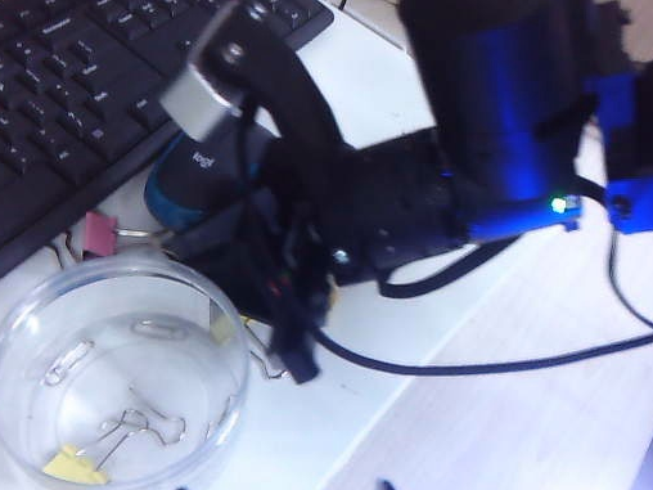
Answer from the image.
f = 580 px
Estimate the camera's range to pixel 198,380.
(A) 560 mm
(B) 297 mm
(B)

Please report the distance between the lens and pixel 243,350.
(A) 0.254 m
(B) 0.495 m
(A)

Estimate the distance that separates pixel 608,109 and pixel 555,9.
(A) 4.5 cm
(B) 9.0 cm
(A)

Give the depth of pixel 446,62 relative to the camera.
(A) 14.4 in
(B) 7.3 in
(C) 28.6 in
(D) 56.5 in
(B)

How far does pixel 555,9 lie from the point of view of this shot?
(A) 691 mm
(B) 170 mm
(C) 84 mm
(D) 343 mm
(B)

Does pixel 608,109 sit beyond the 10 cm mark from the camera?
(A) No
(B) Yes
(B)

